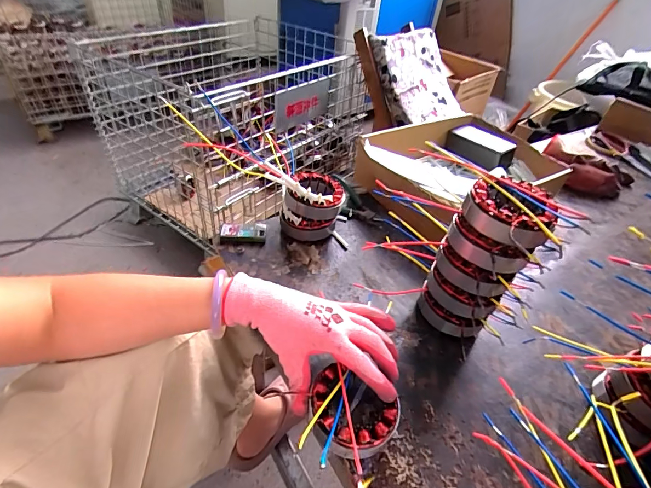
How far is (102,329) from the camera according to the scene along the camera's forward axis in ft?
1.112

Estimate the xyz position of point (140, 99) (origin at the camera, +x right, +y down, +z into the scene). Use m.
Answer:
(-0.577, -0.452, 1.131)

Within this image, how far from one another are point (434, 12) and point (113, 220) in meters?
1.830

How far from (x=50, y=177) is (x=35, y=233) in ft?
1.332

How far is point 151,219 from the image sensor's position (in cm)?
141.5

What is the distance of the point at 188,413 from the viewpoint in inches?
16.24

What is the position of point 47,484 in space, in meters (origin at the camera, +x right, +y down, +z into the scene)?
(-0.248, 0.216, 0.324)

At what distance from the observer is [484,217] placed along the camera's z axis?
1.159 ft

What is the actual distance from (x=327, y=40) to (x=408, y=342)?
4.277 feet

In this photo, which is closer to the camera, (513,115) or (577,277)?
(577,277)

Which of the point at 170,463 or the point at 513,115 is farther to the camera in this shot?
the point at 513,115

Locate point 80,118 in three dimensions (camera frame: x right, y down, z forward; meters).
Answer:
(-1.141, -0.586, 1.691)

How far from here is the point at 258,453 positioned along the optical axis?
678 millimetres

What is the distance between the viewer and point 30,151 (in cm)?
174.1

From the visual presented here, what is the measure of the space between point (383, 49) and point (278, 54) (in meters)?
0.662

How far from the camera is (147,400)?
1.200 ft

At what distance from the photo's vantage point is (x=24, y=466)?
12.73 inches

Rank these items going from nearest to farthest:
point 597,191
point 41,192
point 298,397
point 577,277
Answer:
point 298,397 → point 577,277 → point 597,191 → point 41,192

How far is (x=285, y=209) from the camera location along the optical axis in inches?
21.28

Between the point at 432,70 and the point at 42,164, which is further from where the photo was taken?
the point at 42,164

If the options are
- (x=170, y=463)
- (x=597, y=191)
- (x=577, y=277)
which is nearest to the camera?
(x=170, y=463)

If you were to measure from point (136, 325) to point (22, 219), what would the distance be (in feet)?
5.090

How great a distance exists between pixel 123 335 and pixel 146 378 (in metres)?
0.054
